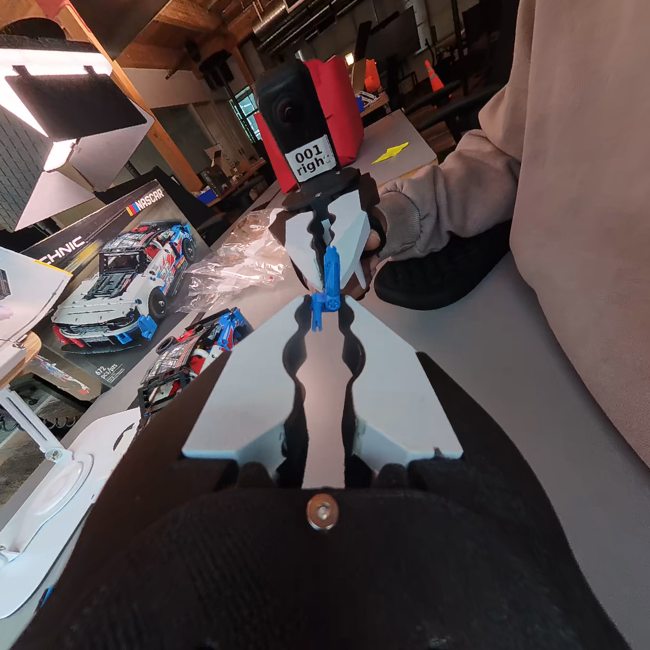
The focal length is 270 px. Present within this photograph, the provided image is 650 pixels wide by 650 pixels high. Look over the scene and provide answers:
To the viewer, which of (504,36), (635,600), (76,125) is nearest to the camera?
(635,600)

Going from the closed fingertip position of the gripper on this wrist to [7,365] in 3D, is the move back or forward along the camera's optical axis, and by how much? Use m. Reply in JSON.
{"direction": "forward", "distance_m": 0.177}

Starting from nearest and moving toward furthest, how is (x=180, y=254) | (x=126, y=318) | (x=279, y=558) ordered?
(x=279, y=558)
(x=126, y=318)
(x=180, y=254)

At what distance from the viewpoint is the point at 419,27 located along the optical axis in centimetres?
469.4

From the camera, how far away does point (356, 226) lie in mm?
176

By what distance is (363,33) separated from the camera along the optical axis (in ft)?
7.03

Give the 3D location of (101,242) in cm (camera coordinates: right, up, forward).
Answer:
(-43.4, 15.9, 53.0)

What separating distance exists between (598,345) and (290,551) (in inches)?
8.32

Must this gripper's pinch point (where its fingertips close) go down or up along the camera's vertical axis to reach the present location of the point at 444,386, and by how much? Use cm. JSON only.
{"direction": "down", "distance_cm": 3.3}

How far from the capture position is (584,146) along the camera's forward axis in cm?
15.7

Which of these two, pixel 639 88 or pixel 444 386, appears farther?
pixel 639 88

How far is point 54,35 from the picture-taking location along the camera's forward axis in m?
1.41

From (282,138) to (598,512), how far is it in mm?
317

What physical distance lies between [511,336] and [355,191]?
177mm

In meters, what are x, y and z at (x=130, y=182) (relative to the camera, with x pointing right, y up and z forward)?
(-0.848, 0.620, 1.189)

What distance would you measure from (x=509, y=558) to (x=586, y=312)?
0.19 metres

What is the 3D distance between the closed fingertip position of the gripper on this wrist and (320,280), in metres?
0.01

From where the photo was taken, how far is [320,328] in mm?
137

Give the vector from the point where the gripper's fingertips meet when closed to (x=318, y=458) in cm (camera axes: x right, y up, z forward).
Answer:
(-0.6, -12.8, 7.9)

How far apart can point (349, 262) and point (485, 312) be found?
174 millimetres

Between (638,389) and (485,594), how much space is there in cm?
17.1

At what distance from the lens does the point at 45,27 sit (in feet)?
4.56

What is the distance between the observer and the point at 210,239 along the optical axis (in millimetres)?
1051

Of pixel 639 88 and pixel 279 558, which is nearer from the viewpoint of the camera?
pixel 279 558

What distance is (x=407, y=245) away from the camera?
1.053 ft

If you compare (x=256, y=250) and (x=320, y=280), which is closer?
(x=320, y=280)

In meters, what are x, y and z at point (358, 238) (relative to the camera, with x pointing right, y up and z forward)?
(0.021, 0.055, 0.172)
